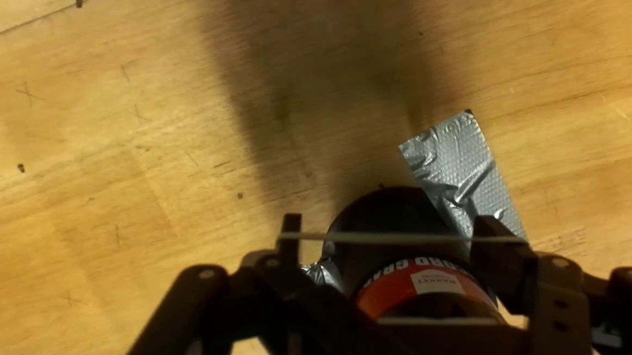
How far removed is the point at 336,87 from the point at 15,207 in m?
0.231

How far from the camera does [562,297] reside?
95mm

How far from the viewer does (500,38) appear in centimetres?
22.7

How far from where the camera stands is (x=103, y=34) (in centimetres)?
23.1

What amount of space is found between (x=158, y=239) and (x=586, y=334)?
0.255 m

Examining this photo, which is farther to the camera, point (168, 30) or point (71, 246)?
point (71, 246)

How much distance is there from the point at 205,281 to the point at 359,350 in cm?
5.0

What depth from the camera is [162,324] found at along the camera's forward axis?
3.60 inches

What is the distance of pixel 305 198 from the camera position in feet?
0.866

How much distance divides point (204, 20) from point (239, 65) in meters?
0.031

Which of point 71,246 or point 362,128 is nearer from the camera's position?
point 362,128

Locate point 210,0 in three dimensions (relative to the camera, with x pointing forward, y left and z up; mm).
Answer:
(224, 59, 100)

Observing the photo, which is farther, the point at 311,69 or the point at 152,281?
the point at 152,281

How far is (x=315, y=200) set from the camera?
0.867 feet

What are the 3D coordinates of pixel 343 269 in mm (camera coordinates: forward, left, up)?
(253, -17, -58)

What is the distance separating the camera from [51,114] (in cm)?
24.8

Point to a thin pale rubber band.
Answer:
[378,239]

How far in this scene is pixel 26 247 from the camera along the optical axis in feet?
0.922
